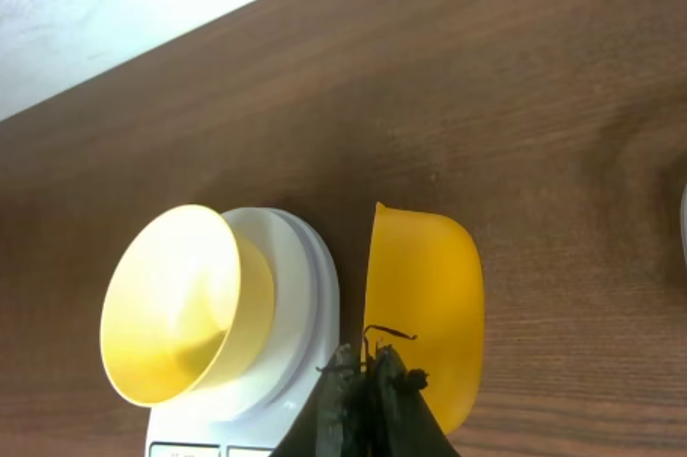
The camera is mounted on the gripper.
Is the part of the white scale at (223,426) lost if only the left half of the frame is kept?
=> No.
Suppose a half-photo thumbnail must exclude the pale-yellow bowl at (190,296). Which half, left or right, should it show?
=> Right.
